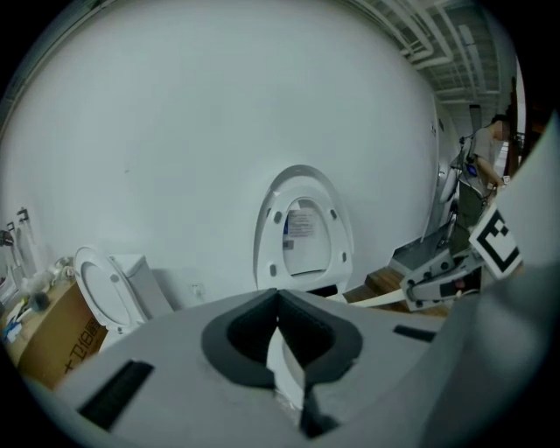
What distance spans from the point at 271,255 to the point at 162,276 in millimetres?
578

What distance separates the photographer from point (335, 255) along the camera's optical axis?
0.486 metres

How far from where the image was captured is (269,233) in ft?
1.406

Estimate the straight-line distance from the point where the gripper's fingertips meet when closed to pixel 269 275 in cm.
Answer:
32.6

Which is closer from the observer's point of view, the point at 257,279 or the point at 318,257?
the point at 257,279

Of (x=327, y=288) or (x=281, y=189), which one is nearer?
(x=281, y=189)

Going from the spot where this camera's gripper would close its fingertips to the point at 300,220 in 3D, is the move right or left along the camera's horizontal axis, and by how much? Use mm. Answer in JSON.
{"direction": "right", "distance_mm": 74}

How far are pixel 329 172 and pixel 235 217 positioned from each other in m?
0.467

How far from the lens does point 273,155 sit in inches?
19.02

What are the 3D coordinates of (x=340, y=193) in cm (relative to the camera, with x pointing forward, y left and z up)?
(63.2, -31.2, 15.5)

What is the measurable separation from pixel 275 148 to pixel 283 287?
519mm

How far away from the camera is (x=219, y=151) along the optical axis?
424 mm

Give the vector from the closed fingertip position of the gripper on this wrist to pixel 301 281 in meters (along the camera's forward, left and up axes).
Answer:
(0.339, -0.069, -0.152)

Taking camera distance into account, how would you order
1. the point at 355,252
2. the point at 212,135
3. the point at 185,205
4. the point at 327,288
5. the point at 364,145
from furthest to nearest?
the point at 355,252, the point at 364,145, the point at 327,288, the point at 185,205, the point at 212,135

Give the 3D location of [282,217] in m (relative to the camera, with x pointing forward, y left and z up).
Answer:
(0.442, -0.008, 0.022)

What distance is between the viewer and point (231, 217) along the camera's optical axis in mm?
516

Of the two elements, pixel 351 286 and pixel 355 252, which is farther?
pixel 351 286

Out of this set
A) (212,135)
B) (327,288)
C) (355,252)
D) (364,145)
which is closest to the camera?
(212,135)

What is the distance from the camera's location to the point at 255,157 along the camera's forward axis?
0.469m

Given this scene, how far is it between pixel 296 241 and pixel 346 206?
374 millimetres

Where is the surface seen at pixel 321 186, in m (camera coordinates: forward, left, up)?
(0.524, -0.173, 0.155)

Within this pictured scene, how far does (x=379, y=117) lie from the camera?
55.8cm

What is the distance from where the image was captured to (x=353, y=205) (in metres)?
0.686

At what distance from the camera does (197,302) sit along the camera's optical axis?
1.970 feet

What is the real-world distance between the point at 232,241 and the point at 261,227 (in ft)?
0.680

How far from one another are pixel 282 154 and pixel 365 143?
49.5 cm

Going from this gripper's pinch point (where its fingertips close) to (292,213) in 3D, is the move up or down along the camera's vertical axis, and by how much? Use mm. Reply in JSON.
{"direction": "up", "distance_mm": 93}
